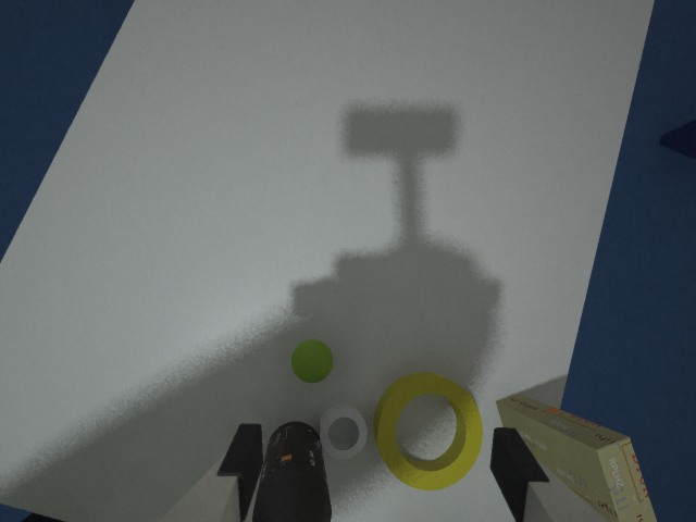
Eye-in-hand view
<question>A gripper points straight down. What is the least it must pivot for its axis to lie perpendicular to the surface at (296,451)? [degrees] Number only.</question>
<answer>90</answer>
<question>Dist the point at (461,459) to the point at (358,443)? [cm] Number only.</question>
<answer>10.9</answer>
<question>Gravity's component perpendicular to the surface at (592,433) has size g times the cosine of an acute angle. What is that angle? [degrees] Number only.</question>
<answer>90</answer>
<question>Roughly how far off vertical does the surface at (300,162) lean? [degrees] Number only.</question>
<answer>90</answer>
